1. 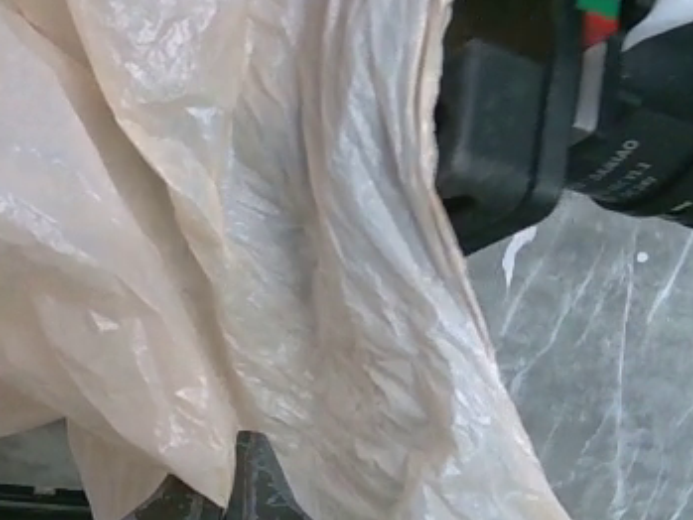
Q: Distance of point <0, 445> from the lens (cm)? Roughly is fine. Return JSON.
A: {"result_cm": 26}
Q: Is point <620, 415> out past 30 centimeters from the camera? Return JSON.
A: {"result": true}
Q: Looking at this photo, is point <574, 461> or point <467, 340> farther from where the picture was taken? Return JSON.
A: {"result": "point <574, 461>"}
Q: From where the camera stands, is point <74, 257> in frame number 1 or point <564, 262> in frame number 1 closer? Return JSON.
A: {"result": "point <74, 257> in frame number 1"}
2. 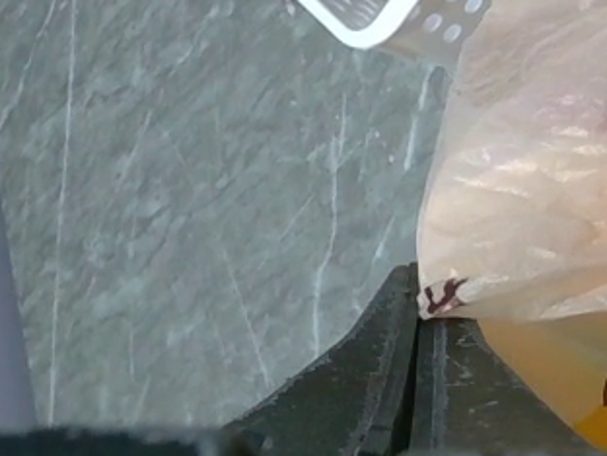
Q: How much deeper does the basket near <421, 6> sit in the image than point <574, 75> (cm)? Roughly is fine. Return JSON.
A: {"result_cm": 19}
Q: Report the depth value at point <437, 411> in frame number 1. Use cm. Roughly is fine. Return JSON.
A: {"result_cm": 14}
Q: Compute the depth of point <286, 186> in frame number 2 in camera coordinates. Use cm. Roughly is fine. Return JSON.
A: {"result_cm": 45}
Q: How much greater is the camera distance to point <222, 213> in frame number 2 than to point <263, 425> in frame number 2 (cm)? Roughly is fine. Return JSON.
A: {"result_cm": 39}
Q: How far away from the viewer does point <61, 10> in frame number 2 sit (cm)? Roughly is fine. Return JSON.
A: {"result_cm": 61}
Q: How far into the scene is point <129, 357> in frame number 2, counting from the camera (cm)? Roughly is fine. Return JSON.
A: {"result_cm": 52}
